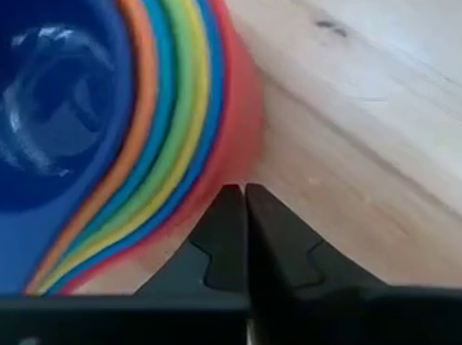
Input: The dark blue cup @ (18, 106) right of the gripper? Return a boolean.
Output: false
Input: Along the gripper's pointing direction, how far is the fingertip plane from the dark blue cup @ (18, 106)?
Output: 0.5cm
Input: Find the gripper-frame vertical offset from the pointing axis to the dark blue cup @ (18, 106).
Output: up by 2.4cm
